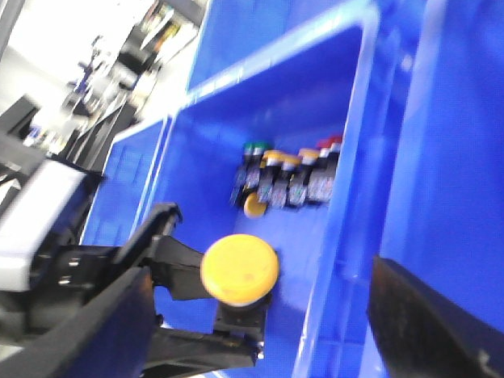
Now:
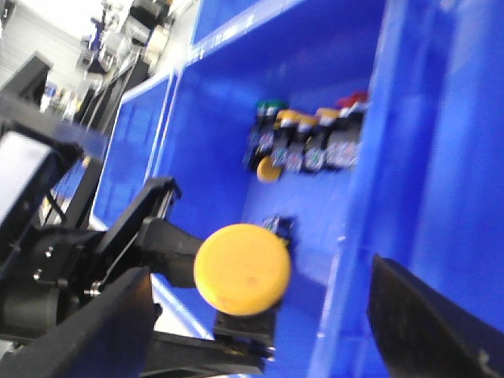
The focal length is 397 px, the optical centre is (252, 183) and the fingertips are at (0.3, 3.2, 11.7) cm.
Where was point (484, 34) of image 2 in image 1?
[430, 88]
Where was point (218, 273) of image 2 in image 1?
[222, 270]
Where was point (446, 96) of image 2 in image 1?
[403, 136]
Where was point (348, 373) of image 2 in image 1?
[327, 375]
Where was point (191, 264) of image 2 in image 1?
[195, 272]
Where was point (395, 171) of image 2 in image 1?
[364, 199]
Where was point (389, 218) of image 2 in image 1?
[360, 237]
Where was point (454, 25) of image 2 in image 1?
[409, 80]
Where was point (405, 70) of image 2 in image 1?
[372, 116]
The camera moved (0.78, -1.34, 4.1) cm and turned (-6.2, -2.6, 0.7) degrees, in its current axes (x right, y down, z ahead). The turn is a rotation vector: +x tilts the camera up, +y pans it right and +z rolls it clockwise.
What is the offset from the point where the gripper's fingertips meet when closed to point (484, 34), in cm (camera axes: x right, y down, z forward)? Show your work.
In image 1: (430, 88)
Lens distortion: small
Corrected for the turn = (430, 88) rotated by (6.2, 2.6, -0.7) degrees = (457, 36)
Disparity in x = 457 − 484 = -27 px
Pixels from centre = 457 − 252 = 205 px
Depth = (focal length × move right − pixels from centre × move ahead) / disparity = (397 × 0.78 − 205 × 4.1) / (-27) = (309.66 − 840.5) / (-27) = -530.84 / (-27) = 19.7 cm
Right of the camera ≈ 11.4 cm
Down from the camera ≈ -7.3 cm
From the fingertips = (right, down, depth) − fingertips = (11.4, -7.3, 19.7) − (0.3, 3.2, 11.7) = (11.1, -10.5, 8.0) cm
Is that point where the fingertips would close? no
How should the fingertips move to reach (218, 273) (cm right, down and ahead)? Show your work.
In image 1: (222, 270)
Lens distortion: small
Corrected for the turn = (222, 270) rotated by (6.2, 2.6, -0.7) degrees = (241, 226)
Disparity in y = 226 − 273 = -47 px
Pixels from centre = 226 − 183 = 43 px
Depth = (focal length × move down − pixels from centre × move ahead) / disparity = (397 × (-1.34) − 43 × 4.1) / (-47) = (-531.98 − 176.3) / (-47) = -708.28 / (-47) = 15.1 cm
Right of the camera = (x − centre x) × depth / focal length = (218 − 252) × 15.1 / 397 = -1.3 cm
Down from the camera = (y − centre y) × depth / focal length = (273 − 183) × 15.1 / 397 = 3.4 cm
From the fingertips = (right, down, depth) − fingertips = (-1.3, 3.4, 15.1) − (0.3, 3.2, 11.7) = (-1.6, 0.2, 3.4) cm
Is that point where the fingertips would close? no
